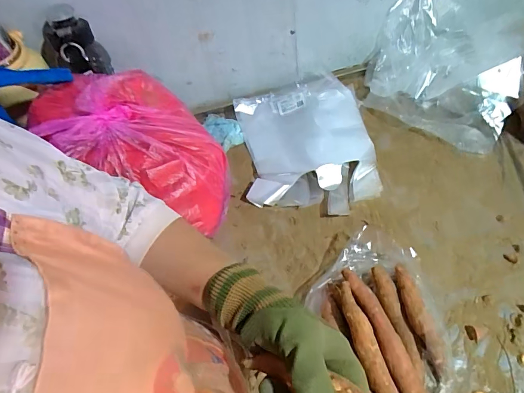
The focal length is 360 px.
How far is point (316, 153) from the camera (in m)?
0.697
